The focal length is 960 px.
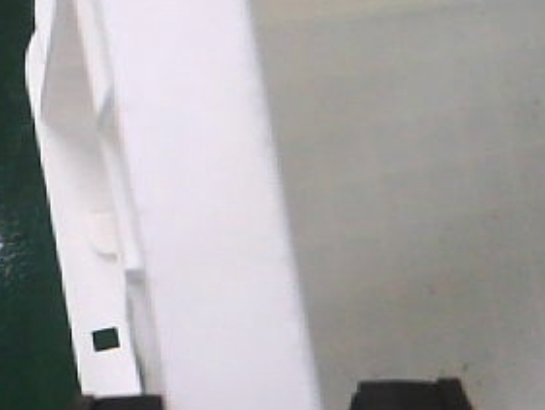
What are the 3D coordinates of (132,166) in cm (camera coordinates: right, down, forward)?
(-1.4, -0.4, 9.3)

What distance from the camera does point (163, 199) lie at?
3.64 inches

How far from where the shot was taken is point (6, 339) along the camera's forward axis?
0.386 metres

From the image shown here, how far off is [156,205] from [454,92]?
0.261 m

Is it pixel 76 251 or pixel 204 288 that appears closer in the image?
pixel 204 288

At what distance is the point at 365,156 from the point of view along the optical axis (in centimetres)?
33.3

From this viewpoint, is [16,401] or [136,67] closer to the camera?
[136,67]

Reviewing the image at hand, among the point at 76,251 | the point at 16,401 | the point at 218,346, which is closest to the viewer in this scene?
the point at 218,346

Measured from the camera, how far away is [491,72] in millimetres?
342

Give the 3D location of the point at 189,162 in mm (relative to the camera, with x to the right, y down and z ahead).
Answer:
(-8, -4, 94)

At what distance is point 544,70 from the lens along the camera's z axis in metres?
0.344

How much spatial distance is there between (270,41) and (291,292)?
0.246 meters

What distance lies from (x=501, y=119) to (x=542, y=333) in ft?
0.250

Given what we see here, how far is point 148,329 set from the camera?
9.2 centimetres

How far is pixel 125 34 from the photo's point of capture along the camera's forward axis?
0.096 m

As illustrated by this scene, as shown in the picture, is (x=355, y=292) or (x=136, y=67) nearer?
(x=136, y=67)

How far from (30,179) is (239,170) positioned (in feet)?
1.103

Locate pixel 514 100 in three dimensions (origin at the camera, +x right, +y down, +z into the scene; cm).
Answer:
(8.6, -3.7, 34.2)

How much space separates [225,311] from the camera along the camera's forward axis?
0.091 m

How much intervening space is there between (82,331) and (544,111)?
7.03 inches

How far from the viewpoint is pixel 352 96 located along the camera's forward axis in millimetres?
335

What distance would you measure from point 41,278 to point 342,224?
140 millimetres

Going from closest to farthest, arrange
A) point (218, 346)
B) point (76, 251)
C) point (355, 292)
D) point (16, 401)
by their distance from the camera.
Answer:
point (218, 346), point (76, 251), point (355, 292), point (16, 401)
